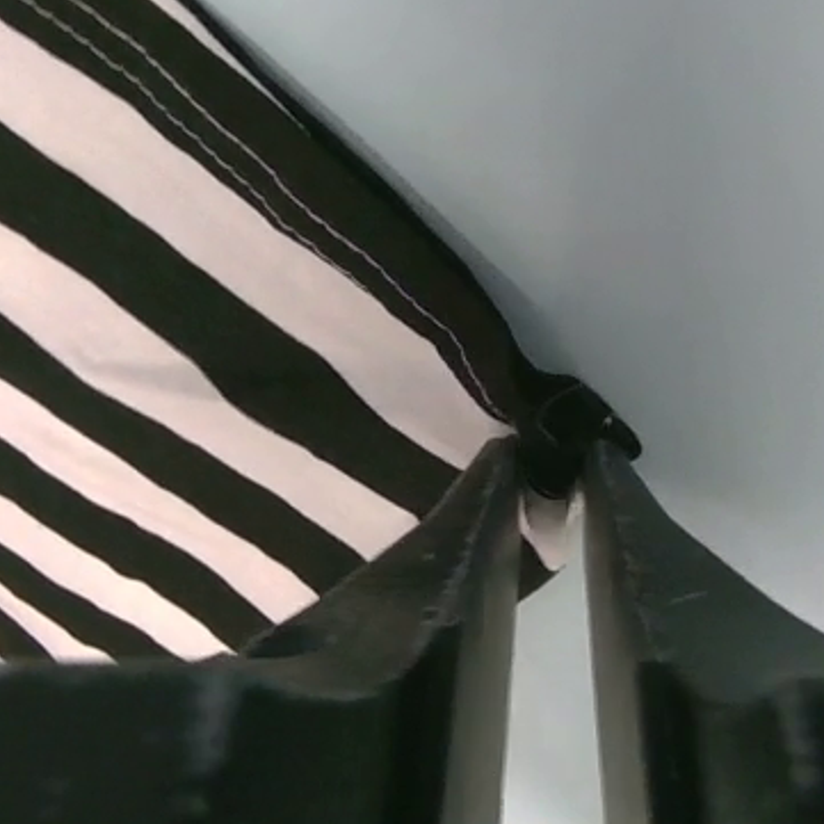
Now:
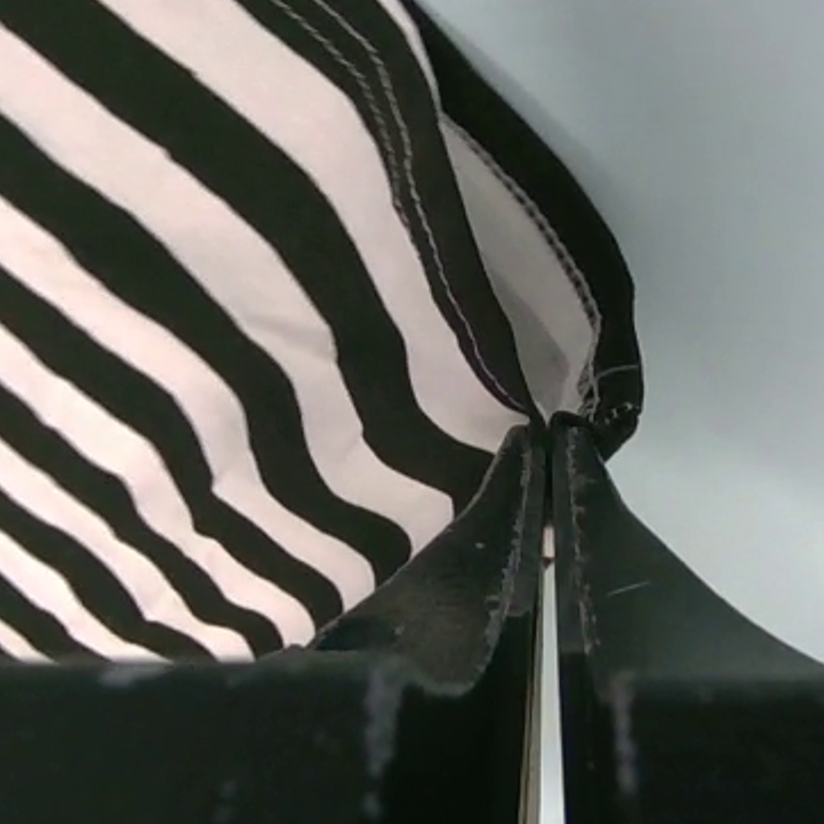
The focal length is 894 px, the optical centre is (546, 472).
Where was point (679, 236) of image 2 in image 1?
[570, 199]
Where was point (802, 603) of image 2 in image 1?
hidden
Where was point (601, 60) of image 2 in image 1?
out of view
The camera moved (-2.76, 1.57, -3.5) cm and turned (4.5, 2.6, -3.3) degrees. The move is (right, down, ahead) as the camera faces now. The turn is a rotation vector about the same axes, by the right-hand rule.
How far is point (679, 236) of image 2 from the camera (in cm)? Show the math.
In image 1: (570, 199)
Lens distortion: small
Without the rotation = (570, 199) rotated by (-4.5, -2.6, 3.3) degrees = (543, 275)
Shift in x = 543 - 679 = -136 px
Pixels from centre = 543 - 546 = -3 px
Depth = (focal length * move right - pixels from centre * move ahead) / shift = (894 * (-2.76) - (-3) * (-3.5)) / (-136) = (-2467.44 - 10.5) / (-136) = -2477.94 / (-136) = 18.2 cm
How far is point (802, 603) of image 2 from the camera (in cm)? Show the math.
In image 1: hidden, so can't triangulate
Estimated depth ~ 19.9 cm
